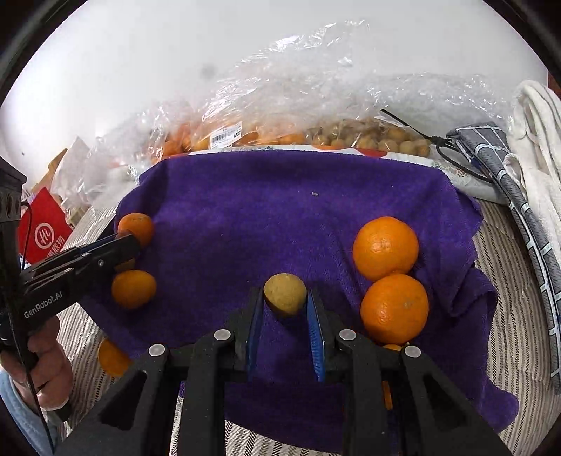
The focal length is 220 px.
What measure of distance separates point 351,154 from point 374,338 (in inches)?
6.04

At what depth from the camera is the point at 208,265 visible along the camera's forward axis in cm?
16.3

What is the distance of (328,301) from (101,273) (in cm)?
15.4

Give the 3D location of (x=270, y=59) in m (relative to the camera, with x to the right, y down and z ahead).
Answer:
(-0.021, -0.252, 0.225)

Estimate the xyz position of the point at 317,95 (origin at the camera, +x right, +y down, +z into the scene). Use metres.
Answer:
(0.041, -0.181, 0.228)

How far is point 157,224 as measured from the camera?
0.685 ft

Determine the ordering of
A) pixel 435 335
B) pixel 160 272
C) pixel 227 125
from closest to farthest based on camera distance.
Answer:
pixel 435 335, pixel 160 272, pixel 227 125

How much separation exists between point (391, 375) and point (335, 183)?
0.535 feet

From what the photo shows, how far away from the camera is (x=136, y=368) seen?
0.051 meters

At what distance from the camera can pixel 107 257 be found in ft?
0.370

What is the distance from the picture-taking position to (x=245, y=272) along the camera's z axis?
0.154 metres

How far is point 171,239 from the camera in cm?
18.9

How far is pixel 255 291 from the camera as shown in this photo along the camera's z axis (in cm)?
11.1

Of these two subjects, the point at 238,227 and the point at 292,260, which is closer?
the point at 292,260

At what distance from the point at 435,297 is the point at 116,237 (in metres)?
0.247

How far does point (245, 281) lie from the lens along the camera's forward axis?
0.149m

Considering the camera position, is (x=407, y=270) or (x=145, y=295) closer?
(x=407, y=270)

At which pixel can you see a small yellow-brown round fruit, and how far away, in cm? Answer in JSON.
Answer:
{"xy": [285, 295], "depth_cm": 10.9}
